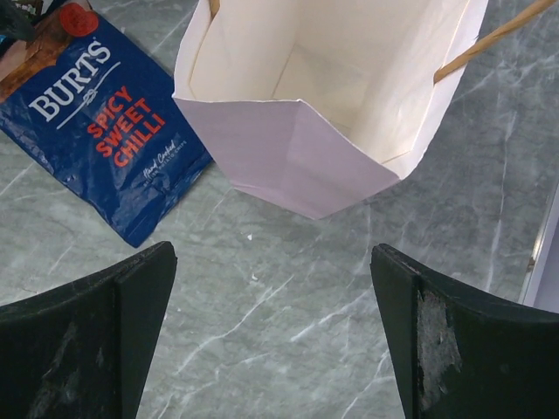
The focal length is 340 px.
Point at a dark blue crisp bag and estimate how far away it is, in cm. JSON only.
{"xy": [88, 106], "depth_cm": 29.0}
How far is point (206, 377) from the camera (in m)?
0.29
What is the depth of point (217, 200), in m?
0.31
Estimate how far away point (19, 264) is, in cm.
29.1
